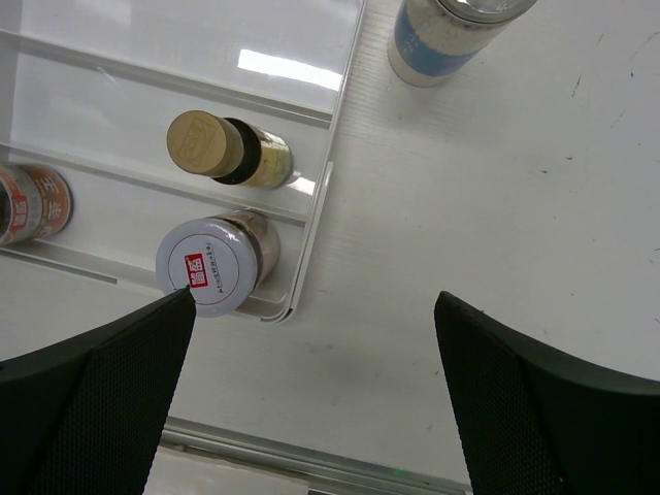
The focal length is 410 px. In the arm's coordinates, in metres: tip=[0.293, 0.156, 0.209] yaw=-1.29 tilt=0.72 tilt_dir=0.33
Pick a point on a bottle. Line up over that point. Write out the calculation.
Bottle: at (35, 196)
Spot straight below the gripper: (332, 234)
Error right in the image ≈ -0.220 m
Error up in the image ≈ 0.032 m
Image right, in the arm's axes = (cos(yaw), sin(yaw)) = (cos(-1.29), sin(-1.29)) = (0.277, -0.961)
Image up, in the arm's axes = (-sin(yaw), cos(yaw)) = (0.961, 0.277)
Move = error right × image right + error up × image up = -0.220 × (0.277, -0.961) + 0.032 × (0.961, 0.277) = (-0.030, 0.220) m
New position = tip + move = (0.293, 0.156) + (-0.030, 0.220) = (0.263, 0.376) m
Length of the move = √((-0.030)² + 0.220²) = 0.222 m
Already lined up (within 0.02 m)? 0.222 ≥ 0.02, so no
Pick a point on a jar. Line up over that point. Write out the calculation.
Jar: at (223, 255)
Spot straight below the gripper: (332, 234)
Error right in the image ≈ -0.062 m
Error up in the image ≈ -0.001 m
Image right, in the arm's axes = (cos(yaw), sin(yaw)) = (cos(-1.29), sin(-1.29)) = (0.277, -0.961)
Image up, in the arm's axes = (-sin(yaw), cos(yaw)) = (0.961, 0.277)
Move = error right × image right + error up × image up = -0.062 × (0.277, -0.961) + (-0.001) × (0.961, 0.277) = (-0.018, 0.059) m
New position = tip + move = (0.293, 0.156) + (-0.018, 0.059) = (0.275, 0.215) m
Length of the move = √((-0.018)² + 0.059²) = 0.062 m
Already lined up (within 0.02 m)? 0.062 ≥ 0.02, so no
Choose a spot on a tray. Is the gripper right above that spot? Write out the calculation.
Tray: at (99, 74)
Spot straight below the gripper: (332, 234)
Error right in the image ≈ -0.188 m
Error up in the image ≈ 0.127 m
Image right, in the arm's axes = (cos(yaw), sin(yaw)) = (cos(-1.29), sin(-1.29)) = (0.277, -0.961)
Image up, in the arm's axes = (-sin(yaw), cos(yaw)) = (0.961, 0.277)
Move = error right × image right + error up × image up = -0.188 × (0.277, -0.961) + 0.127 × (0.961, 0.277) = (0.070, 0.216) m
New position = tip + move = (0.293, 0.156) + (0.070, 0.216) = (0.363, 0.372) m
Length of the move = √(0.070² + 0.216²) = 0.227 m
Lined up (within 0.02 m)? 0.227 ≥ 0.02, so no
